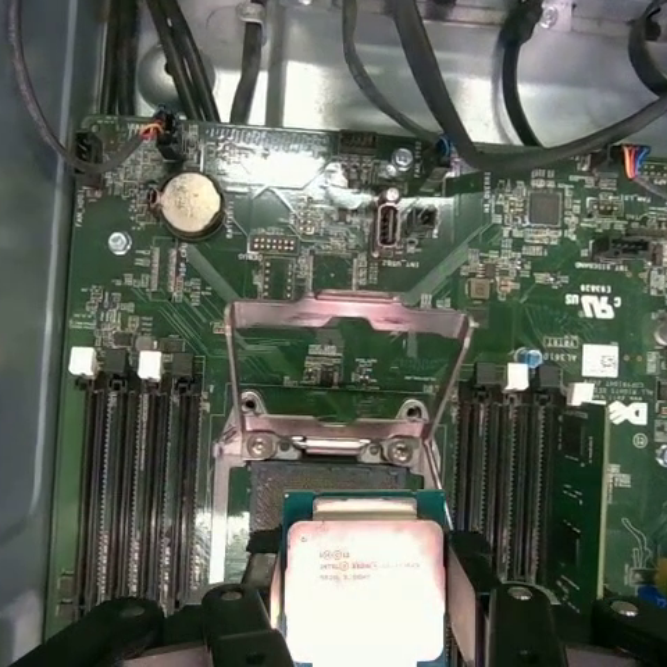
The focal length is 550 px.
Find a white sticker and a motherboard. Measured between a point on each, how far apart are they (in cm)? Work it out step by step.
White sticker: pixel (599, 357), depth ≈ 19.5 cm
Motherboard: pixel (539, 343), depth ≈ 19.5 cm
Difference in the image plane ≈ 2.2 cm
Depth difference = 19.5 − 19.5 = 0.0 cm
Straight-line distance = √(difference in the image plane² + depth difference²) = √(2.2² + 0.0²) = 2.2 cm
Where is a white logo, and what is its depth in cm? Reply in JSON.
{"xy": [632, 413], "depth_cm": 19.5}
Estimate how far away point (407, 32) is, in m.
0.13
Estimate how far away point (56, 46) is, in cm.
17.2
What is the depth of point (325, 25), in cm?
20.7
